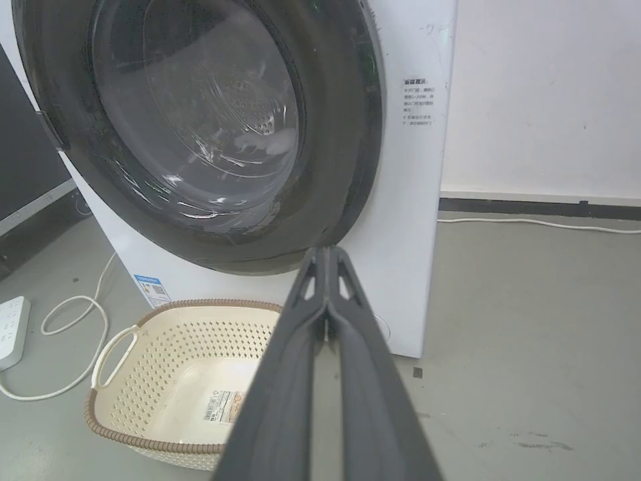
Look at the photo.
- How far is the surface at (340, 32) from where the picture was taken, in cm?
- 27.6 centimetres.
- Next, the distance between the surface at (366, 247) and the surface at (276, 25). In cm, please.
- 28.8 centimetres.
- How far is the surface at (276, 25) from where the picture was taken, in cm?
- 30.2 centimetres.
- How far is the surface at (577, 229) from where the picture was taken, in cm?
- 85.9 centimetres.
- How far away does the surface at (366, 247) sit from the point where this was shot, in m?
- 0.464 metres.
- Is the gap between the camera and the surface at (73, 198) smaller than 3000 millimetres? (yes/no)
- Yes.
